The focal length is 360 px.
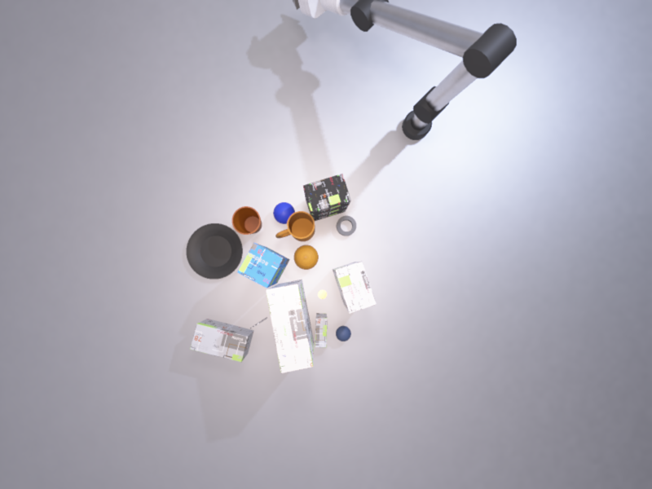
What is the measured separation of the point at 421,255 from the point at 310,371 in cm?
42.4

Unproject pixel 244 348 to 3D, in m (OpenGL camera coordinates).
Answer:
(-0.195, -0.247, -0.850)

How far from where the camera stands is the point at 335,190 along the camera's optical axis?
2.575 feet

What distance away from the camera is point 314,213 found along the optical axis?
2.665ft

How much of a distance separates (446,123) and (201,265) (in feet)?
2.490

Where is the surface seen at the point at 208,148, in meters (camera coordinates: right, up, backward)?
(-0.315, 0.256, -0.957)

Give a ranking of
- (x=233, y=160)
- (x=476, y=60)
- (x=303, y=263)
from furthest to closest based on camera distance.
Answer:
(x=233, y=160) > (x=303, y=263) > (x=476, y=60)

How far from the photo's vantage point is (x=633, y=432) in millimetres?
943

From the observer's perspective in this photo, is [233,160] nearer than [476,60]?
No

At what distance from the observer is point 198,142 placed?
37.69 inches

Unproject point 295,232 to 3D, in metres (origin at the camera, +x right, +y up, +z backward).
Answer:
(-0.081, 0.031, -0.946)

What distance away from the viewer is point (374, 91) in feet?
3.204

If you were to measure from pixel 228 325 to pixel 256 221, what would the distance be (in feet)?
0.913

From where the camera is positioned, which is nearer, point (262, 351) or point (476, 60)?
point (476, 60)

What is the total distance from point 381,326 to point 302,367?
0.303 metres

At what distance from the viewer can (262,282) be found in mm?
747

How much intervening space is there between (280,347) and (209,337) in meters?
0.233

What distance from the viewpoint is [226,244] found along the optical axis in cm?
94.0

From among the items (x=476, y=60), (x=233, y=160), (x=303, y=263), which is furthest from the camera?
(x=233, y=160)

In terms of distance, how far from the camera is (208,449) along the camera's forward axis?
3.001 ft

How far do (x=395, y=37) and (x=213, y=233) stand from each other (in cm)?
73.1

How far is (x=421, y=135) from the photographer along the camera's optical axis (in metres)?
0.940
